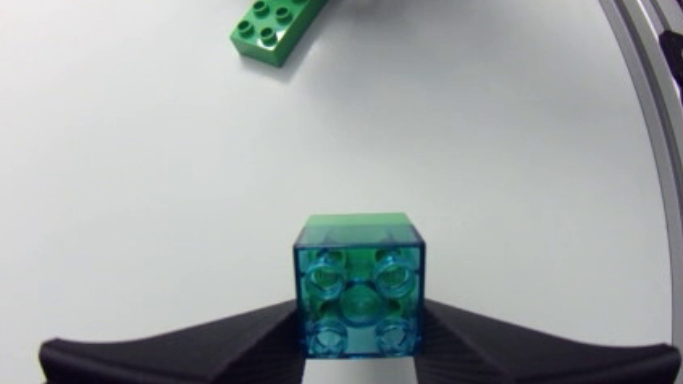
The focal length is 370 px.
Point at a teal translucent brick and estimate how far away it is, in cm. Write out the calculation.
Location: (359, 250)
Edge pixels: (296, 285), (423, 285)
Size in pixels = 423 - 296 = 127 px
Physical size ≈ 3.2 cm
Distance = focal length * physical size / size in pixels = 370 * 3.2 / 127 = 9.3 cm
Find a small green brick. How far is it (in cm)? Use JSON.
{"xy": [272, 26], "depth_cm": 18.1}
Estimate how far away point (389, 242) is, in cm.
9.6
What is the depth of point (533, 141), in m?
0.18
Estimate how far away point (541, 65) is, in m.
0.19
